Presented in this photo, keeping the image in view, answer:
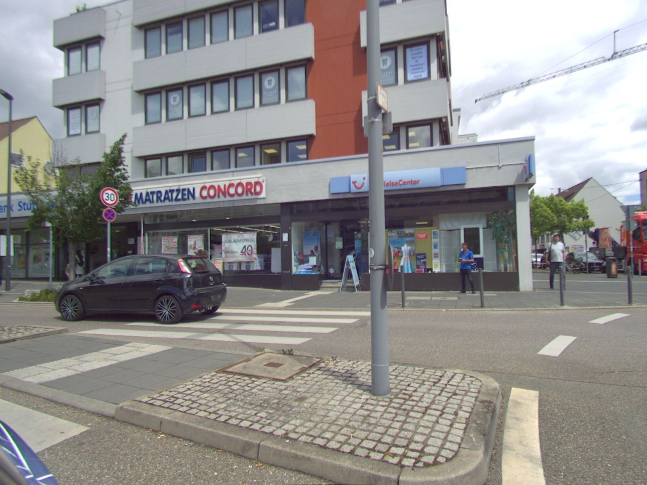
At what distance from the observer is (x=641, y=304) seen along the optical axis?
370 inches

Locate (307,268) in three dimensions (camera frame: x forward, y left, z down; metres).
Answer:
(16.26, 0.61, 1.00)

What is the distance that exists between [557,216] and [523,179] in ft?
47.8

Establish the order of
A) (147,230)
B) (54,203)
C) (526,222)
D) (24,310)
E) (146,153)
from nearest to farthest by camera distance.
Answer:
(24,310)
(526,222)
(54,203)
(147,230)
(146,153)

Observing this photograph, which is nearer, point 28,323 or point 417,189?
point 28,323

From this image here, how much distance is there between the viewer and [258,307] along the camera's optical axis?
10.7 meters

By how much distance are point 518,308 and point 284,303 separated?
6.13 meters

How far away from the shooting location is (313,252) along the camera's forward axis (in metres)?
16.6

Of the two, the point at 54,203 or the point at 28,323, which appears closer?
the point at 28,323

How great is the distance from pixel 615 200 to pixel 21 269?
267 ft

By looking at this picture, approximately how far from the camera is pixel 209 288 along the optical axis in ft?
26.9

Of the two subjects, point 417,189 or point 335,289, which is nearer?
point 417,189

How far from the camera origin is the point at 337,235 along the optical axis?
61.3 feet

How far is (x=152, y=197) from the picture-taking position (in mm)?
18166

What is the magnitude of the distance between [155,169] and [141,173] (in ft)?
4.49

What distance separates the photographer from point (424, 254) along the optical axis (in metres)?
14.6

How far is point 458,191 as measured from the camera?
14335 mm

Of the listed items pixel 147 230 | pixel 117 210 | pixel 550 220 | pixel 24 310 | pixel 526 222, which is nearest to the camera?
pixel 24 310

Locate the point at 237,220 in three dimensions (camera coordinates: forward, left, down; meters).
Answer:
(16.95, 3.56, -0.89)

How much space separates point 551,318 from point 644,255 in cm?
2110

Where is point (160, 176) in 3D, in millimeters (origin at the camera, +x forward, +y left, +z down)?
(22110, 8843, -3481)

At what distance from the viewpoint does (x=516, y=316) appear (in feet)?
27.8

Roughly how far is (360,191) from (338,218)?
141 centimetres
